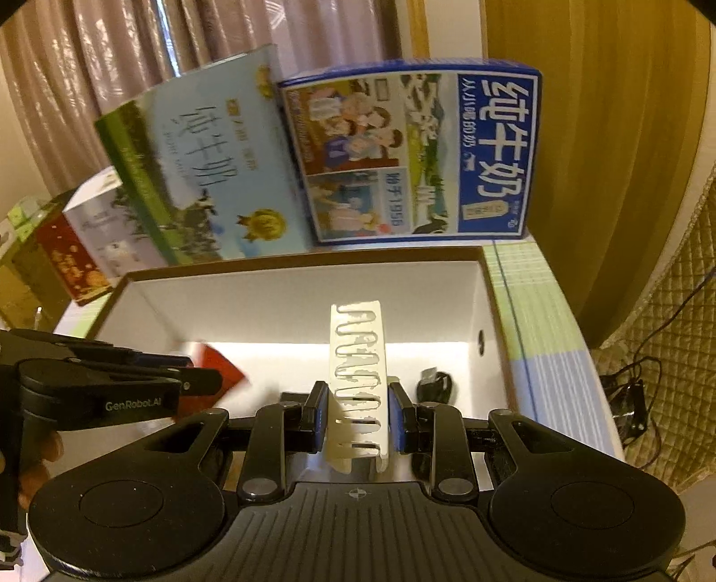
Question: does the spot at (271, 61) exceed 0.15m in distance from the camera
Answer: Yes.

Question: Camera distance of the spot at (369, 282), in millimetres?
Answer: Around 266mm.

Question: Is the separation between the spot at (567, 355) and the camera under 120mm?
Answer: No.

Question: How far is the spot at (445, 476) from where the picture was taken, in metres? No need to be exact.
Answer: Around 0.06m.

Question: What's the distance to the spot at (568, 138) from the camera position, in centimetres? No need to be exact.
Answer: Around 39cm.

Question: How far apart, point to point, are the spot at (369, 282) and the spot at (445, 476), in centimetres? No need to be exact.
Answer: Around 21cm.

